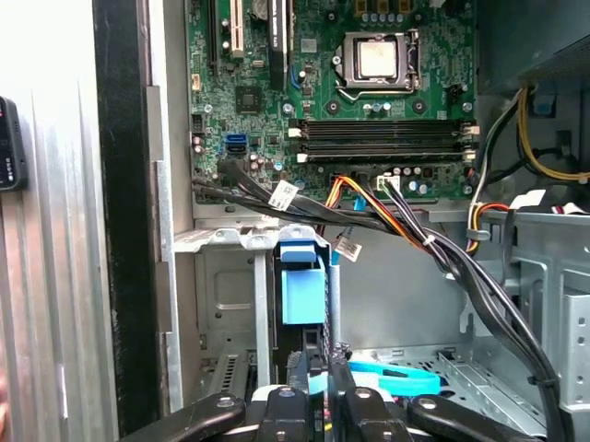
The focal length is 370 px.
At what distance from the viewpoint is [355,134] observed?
0.30m

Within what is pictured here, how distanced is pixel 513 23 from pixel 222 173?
25.2 cm

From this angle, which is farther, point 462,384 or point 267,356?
point 462,384

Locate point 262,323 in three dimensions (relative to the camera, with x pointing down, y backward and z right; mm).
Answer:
(48, -177, -16)

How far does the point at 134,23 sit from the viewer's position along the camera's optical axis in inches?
5.74

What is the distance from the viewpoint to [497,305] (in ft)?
0.85

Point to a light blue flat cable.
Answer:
(396, 378)

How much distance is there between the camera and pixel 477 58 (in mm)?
315

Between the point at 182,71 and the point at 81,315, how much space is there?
9.05 inches

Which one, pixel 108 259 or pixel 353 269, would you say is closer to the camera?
pixel 108 259

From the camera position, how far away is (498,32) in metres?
0.29

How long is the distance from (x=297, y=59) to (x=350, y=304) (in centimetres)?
22.2

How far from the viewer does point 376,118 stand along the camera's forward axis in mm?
310

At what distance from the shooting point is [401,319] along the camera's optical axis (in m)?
0.34

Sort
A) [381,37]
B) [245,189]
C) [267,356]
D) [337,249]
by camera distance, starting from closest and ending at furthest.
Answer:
[267,356] → [245,189] → [337,249] → [381,37]

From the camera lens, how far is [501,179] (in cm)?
33.0

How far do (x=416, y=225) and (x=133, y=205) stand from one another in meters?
0.19

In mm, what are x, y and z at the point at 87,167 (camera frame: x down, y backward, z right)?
(-50, -314, -181)
